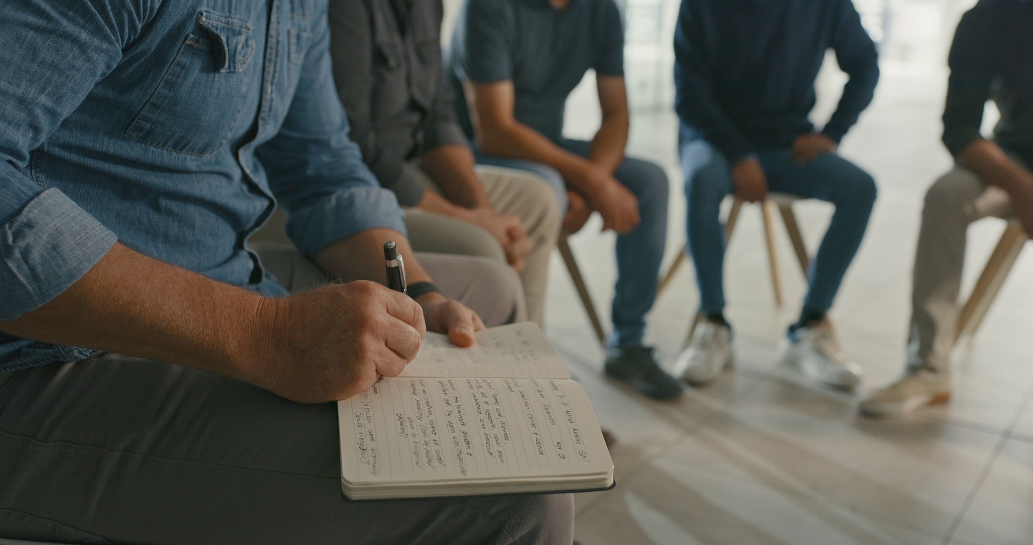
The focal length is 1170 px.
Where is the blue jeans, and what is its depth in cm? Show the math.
Pixel: (629, 245)
Endpoints: (580, 141), (642, 342)
Size in pixels = √((642 − 580)² + (342 − 141)²) = 210 px
Actual size ≈ 43.2 cm
Depth = focal length × actual size ÷ size in pixels = 1170 × 43.2 ÷ 210 = 240.7 cm
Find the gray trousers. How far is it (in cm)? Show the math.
Pixel: (945, 261)
Endpoints: (918, 368), (968, 170)
Size in pixels = √((968 − 918)² + (368 − 170)²) = 204 px
Actual size ≈ 39.3 cm
Depth = focal length × actual size ÷ size in pixels = 1170 × 39.3 ÷ 204 = 225.4 cm
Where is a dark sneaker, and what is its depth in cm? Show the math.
Pixel: (642, 373)
Endpoints: (607, 351), (681, 394)
Size in pixels = √((681 − 607)² + (394 − 351)²) = 86 px
Actual size ≈ 17.0 cm
Depth = focal length × actual size ÷ size in pixels = 1170 × 17.0 ÷ 86 = 231.3 cm
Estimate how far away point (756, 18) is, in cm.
251.4
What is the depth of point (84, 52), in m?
1.211
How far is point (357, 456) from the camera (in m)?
1.191
